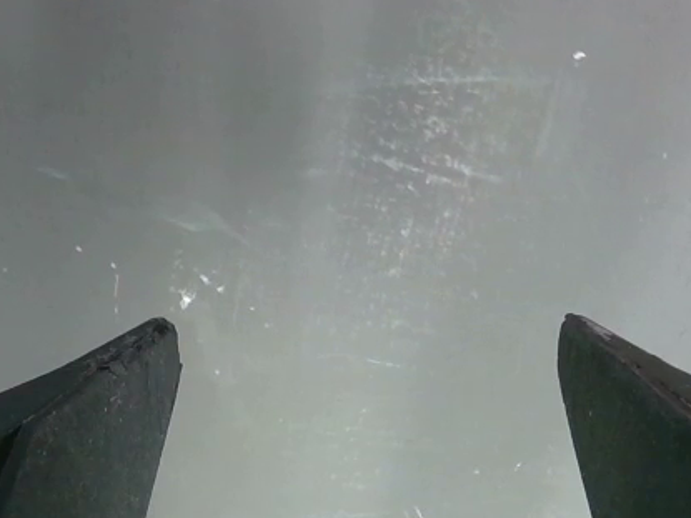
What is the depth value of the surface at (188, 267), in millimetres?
229 mm

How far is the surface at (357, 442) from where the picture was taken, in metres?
0.276 m

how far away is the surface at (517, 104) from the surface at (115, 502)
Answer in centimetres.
18.7 cm

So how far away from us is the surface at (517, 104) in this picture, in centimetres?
23.5 cm

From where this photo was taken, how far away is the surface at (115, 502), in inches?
4.5 in

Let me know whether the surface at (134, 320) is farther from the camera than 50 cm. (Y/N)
N

